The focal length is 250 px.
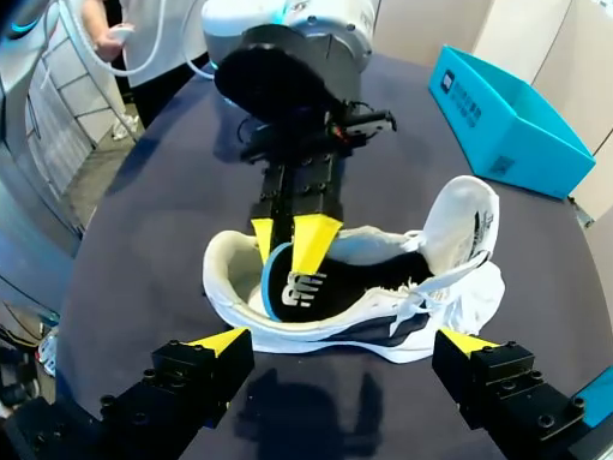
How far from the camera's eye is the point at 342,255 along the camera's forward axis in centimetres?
19.7

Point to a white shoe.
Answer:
(304, 323)

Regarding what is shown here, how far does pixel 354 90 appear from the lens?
178 mm

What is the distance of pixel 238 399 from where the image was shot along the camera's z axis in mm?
196

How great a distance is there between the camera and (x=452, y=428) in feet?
0.549

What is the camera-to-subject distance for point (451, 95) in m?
0.431

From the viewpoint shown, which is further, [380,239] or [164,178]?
[164,178]

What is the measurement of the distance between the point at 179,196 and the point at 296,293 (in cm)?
24.8

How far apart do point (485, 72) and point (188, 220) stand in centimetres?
77.4

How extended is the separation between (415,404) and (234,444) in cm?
18.3

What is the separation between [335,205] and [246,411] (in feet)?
0.664

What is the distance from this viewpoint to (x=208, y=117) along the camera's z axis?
1.426 feet

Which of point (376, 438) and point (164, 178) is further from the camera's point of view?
point (164, 178)

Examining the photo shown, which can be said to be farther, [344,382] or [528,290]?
[528,290]

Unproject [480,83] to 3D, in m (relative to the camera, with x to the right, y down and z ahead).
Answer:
(0.303, -0.277, 0.323)

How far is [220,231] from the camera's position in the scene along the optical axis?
0.969 ft

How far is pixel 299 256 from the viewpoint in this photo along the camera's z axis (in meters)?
0.156

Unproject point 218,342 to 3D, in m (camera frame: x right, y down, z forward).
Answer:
(-0.036, 0.044, 0.089)
